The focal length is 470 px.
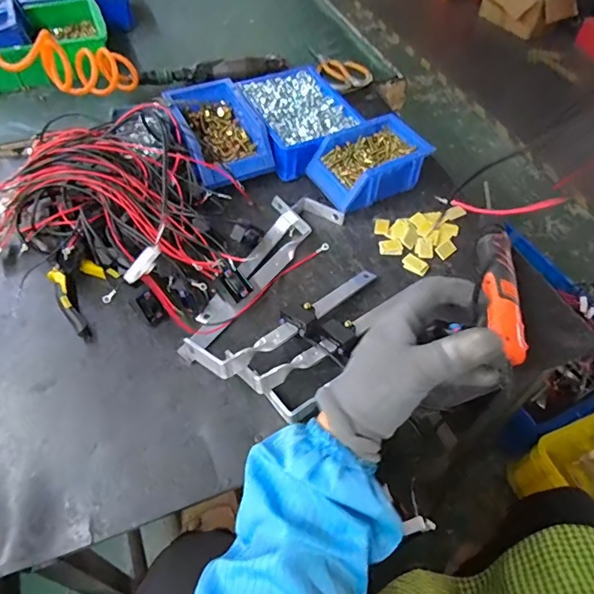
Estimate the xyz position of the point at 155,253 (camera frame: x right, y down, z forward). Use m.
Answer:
(-0.107, -0.033, 0.357)

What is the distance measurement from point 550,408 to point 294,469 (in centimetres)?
108.7

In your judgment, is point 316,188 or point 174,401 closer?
point 174,401

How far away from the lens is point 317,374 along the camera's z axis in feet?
1.720

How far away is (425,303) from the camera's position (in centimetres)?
34.9

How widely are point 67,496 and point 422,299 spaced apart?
0.373 m

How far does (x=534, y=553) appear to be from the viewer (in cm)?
62.9

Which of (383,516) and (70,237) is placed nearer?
(383,516)

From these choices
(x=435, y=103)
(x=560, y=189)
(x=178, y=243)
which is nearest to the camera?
(x=178, y=243)

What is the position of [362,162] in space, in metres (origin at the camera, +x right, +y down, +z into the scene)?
(0.097, -0.199, 0.694)

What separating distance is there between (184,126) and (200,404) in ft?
1.316

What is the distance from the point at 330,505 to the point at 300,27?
1.023 metres

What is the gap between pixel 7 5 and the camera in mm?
805

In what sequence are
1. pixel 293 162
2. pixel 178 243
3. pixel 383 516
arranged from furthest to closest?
1. pixel 293 162
2. pixel 178 243
3. pixel 383 516

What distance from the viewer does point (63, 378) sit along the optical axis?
51.8 cm

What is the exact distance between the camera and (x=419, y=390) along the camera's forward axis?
317mm

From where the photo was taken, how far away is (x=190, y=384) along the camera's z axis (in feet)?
1.712

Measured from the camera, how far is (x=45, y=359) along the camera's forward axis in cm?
53.0

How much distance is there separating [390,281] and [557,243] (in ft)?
4.689

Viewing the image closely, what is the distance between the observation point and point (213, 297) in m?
0.582

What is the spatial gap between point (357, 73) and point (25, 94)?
1.991 ft

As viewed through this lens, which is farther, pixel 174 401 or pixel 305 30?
pixel 305 30

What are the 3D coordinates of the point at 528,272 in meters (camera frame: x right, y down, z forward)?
(0.305, -0.032, 0.619)
